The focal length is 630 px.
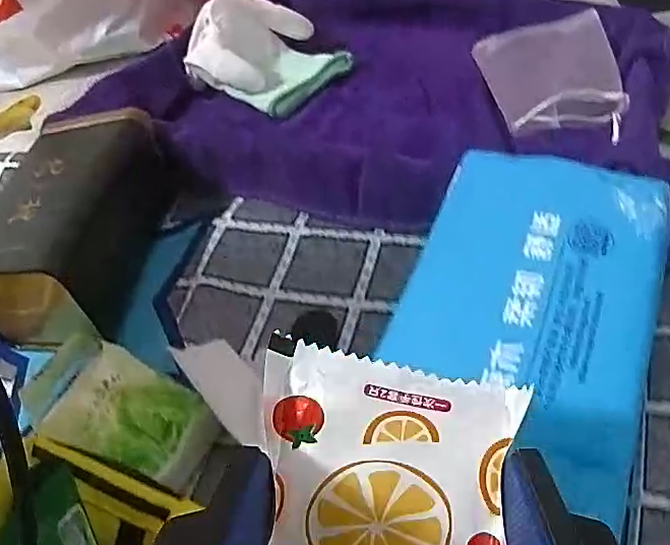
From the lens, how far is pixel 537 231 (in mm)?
210

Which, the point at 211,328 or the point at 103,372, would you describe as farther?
the point at 211,328

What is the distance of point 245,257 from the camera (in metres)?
0.32

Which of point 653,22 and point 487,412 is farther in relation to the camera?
point 653,22

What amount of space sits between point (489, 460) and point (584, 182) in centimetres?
14.2

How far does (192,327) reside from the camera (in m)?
0.29

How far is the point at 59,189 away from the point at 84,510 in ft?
0.53

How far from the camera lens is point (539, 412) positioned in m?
0.17

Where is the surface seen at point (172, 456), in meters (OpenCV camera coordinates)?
(-0.063, 0.069, 0.226)

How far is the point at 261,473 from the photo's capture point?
108mm

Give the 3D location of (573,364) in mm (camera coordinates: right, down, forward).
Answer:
(70, 27, 173)

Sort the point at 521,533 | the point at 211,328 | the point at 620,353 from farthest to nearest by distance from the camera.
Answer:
the point at 211,328 → the point at 620,353 → the point at 521,533

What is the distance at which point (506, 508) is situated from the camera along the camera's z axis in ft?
0.35

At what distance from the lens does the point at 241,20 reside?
0.41 meters

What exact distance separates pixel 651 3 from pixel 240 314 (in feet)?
1.08

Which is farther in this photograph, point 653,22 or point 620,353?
point 653,22

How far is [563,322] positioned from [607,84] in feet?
0.67

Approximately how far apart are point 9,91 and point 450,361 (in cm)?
56.0

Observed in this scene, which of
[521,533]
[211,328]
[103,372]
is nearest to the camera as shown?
[521,533]

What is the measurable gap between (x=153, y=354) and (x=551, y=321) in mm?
186

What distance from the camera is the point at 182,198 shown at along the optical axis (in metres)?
0.36

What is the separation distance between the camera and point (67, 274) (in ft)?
0.86

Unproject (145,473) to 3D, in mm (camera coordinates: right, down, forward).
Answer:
(-72, 74, 220)
